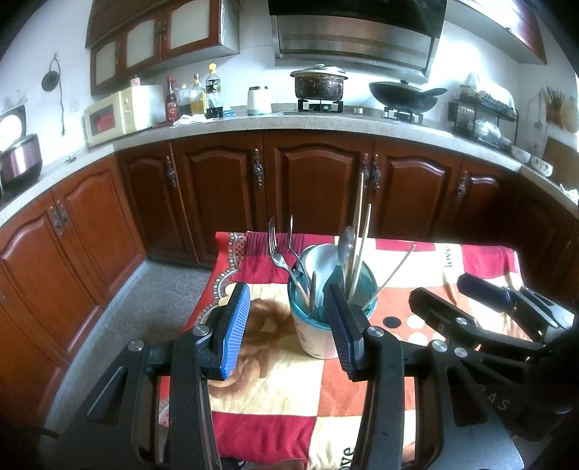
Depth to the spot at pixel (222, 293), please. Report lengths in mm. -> 438 mm
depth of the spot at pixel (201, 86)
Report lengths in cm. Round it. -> 98 cm
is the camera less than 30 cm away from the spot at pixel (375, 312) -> No
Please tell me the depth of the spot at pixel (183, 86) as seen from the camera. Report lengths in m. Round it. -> 0.91 m
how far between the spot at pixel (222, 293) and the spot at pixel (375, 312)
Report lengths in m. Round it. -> 0.31 m
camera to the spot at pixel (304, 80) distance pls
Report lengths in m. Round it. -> 0.75 m
